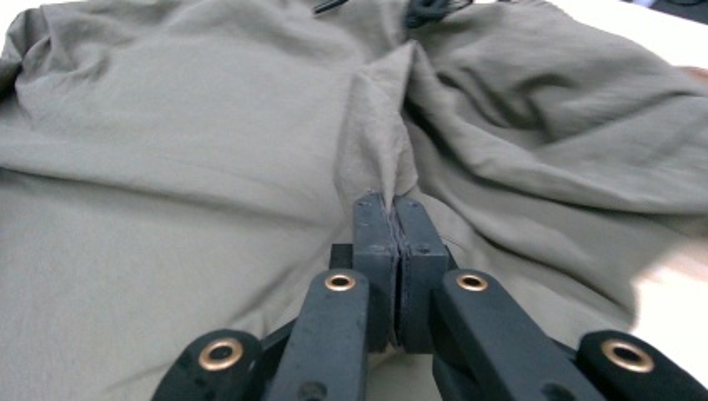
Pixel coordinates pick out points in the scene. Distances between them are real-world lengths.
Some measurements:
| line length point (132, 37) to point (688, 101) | 12.4 inches |
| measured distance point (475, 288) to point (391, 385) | 2.7 inches |
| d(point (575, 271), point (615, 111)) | 2.7 inches |
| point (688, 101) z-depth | 5.0 inches |
